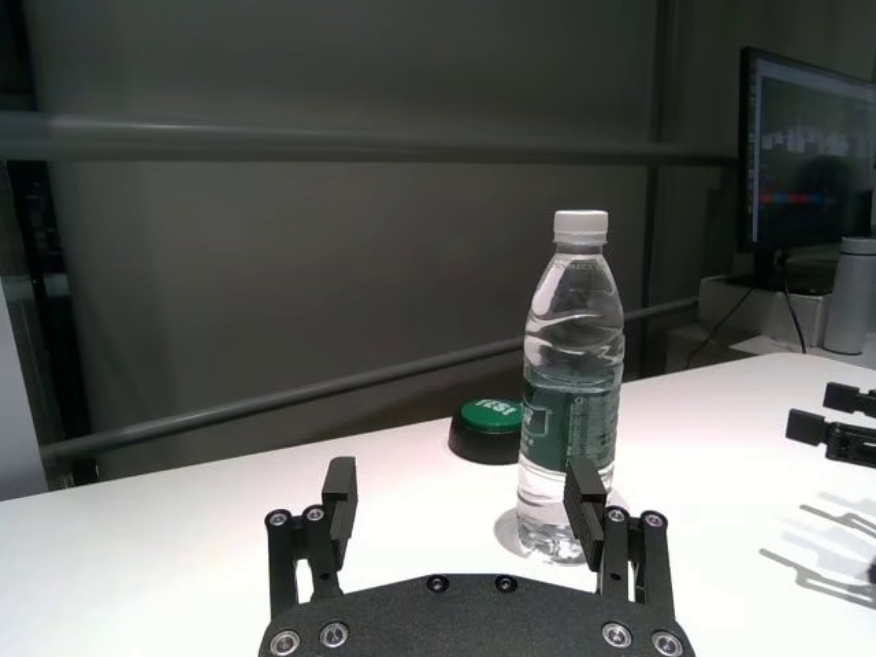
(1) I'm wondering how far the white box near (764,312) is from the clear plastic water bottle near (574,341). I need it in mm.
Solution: 1078 mm
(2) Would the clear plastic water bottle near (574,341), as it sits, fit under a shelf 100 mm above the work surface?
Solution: No
